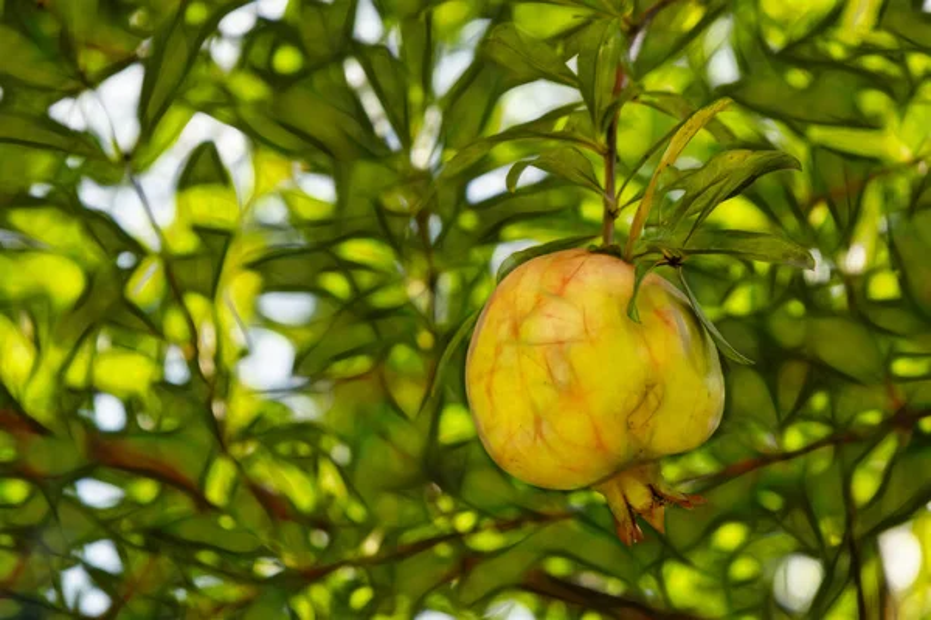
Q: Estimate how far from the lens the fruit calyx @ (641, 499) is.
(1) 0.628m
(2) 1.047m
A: 1
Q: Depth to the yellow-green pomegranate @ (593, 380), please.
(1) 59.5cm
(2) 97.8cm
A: 1
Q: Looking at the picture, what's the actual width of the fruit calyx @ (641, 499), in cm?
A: 2.9cm
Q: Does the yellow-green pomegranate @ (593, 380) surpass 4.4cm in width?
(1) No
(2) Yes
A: 2
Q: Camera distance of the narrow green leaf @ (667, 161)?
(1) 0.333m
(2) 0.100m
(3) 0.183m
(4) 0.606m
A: 4
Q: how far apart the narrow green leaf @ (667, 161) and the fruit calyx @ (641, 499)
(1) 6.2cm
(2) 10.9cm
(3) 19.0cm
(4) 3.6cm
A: 2
